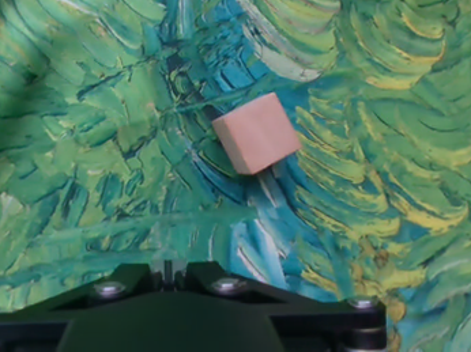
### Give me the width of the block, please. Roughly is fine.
3 cm.

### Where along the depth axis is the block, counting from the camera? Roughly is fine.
30 cm.

